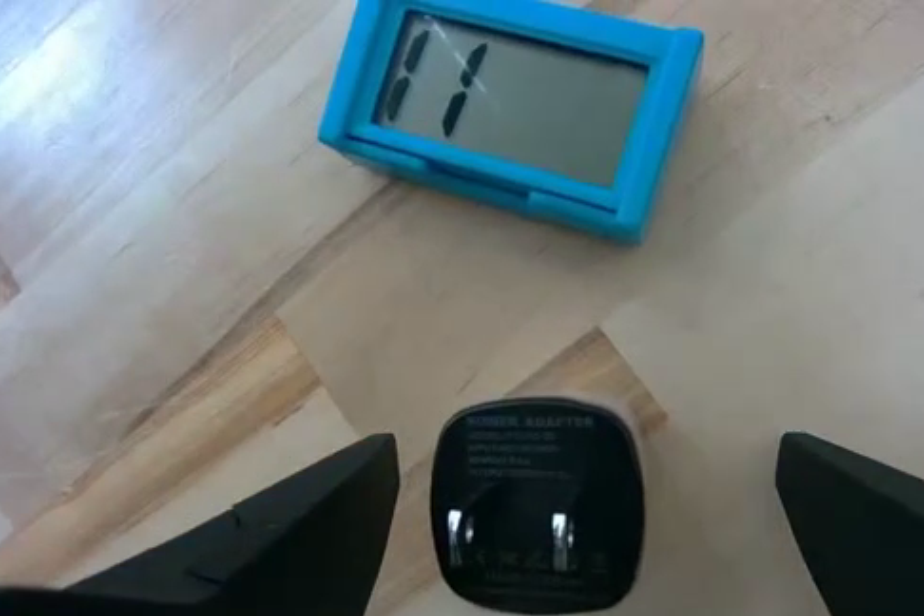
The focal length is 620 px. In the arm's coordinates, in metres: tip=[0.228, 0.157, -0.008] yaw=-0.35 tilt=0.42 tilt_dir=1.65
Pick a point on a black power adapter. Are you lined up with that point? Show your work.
Black power adapter: pixel (540, 502)
Spot straight below the gripper: (593, 455)
Gap right in the picture ≈ -0.003 m
Gap up in the picture ≈ -0.002 m
Picture right, in the arm's axes = (cos(yaw), sin(yaw)) = (cos(-0.35), sin(-0.35)) = (0.939, -0.343)
Picture up, in the arm's axes = (-sin(yaw), cos(yaw)) = (0.343, 0.939)
Move = gap right · picture right + gap up · picture up = -0.003 · (0.939, -0.343) + (-0.002) · (0.343, 0.939) = (-0.004, -0.001) m
New position = tip + move = (0.228, 0.157) + (-0.004, -0.001) = (0.224, 0.156) m
Length of the move = √((-0.004)² + (-0.001)²) = 0.004 m
Lined up (within 0.02 m)? 0.004 < 0.02, so yes
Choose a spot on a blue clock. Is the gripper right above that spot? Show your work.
Blue clock: pixel (514, 96)
Spot straight below the gripper: (593, 455)
Gap right in the picture ≈ -0.012 m
Gap up in the picture ≈ 0.062 m
Picture right, in the arm's axes = (cos(yaw), sin(yaw)) = (cos(-0.35), sin(-0.35)) = (0.939, -0.343)
Picture up, in the arm's axes = (-sin(yaw), cos(yaw)) = (0.343, 0.939)
Move = gap right · picture right + gap up · picture up = -0.012 · (0.939, -0.343) + 0.062 · (0.343, 0.939) = (0.010, 0.062) m
New position = tip + move = (0.228, 0.157) + (0.010, 0.062) = (0.238, 0.219) m
Length of the move = √(0.010² + 0.062²) = 0.063 m
Lined up (within 0.02 m)? 0.063 ≥ 0.02, so no
